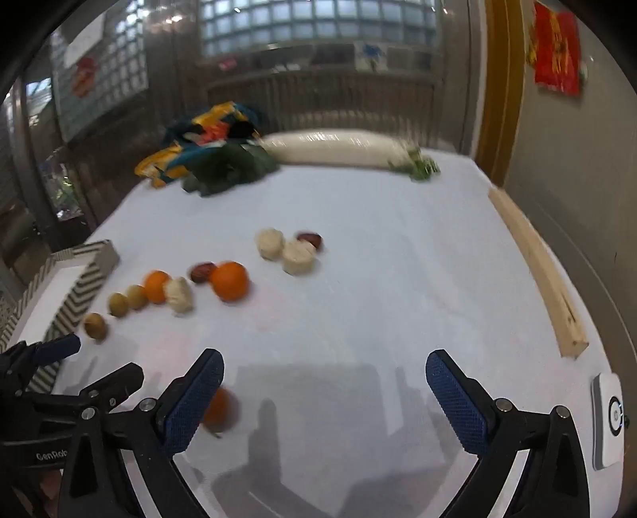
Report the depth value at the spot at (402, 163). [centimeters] 37.1
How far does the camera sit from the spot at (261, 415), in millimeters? 135
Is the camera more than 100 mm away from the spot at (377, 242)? Yes.
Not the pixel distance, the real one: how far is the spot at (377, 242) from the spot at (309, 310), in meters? 0.111
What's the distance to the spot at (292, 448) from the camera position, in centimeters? 12.0
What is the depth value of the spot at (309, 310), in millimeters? 193
